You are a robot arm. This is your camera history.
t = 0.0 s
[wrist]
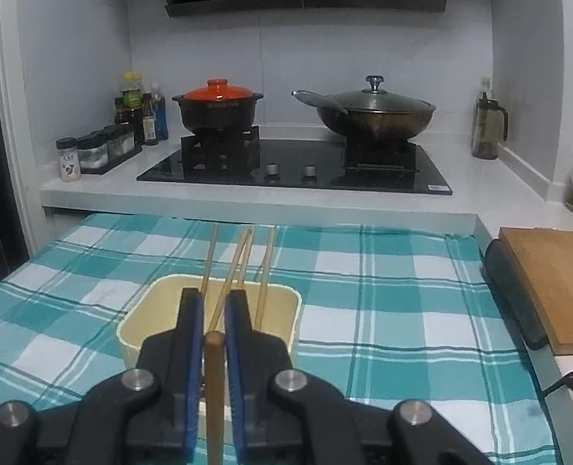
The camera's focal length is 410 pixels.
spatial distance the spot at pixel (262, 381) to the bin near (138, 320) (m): 0.335
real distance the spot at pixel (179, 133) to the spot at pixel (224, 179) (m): 0.541
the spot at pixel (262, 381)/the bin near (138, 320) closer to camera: spot at pixel (262, 381)
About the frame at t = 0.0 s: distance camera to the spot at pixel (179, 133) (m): 1.366
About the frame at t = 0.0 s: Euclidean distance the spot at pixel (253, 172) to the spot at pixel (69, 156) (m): 0.472
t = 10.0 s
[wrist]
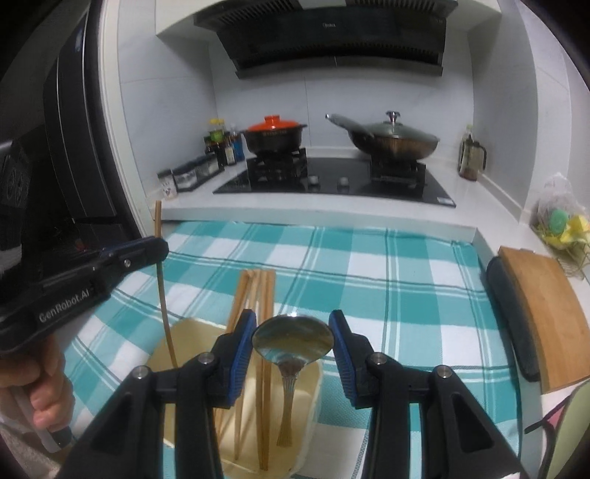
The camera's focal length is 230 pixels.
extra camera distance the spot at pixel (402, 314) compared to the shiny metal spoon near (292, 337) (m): 0.222
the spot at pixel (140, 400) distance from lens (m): 0.052
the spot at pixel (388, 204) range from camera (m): 0.525
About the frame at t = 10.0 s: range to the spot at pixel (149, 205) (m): 0.699
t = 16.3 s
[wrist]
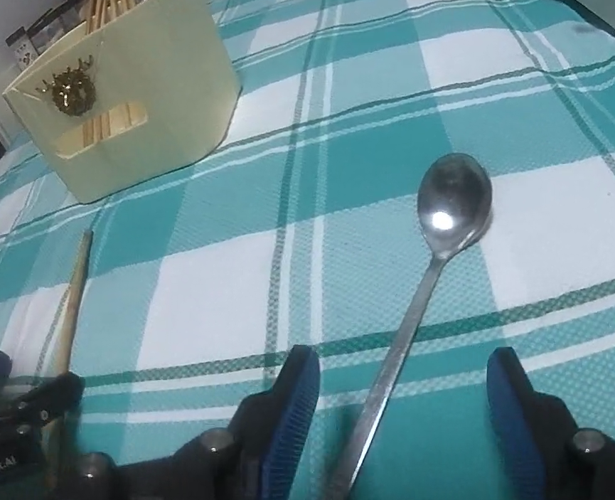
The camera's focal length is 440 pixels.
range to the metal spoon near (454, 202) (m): 0.178
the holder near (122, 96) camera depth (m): 0.271
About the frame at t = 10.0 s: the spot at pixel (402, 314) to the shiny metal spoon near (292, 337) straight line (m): 0.291
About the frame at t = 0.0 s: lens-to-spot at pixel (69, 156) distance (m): 0.903
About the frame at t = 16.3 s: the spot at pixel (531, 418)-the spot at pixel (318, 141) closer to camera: spot at pixel (531, 418)
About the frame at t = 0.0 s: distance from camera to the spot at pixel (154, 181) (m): 0.926
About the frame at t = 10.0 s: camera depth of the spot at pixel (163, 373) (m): 0.072
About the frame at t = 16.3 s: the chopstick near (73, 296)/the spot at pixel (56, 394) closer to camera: spot at pixel (56, 394)
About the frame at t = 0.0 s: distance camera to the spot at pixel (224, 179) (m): 0.931
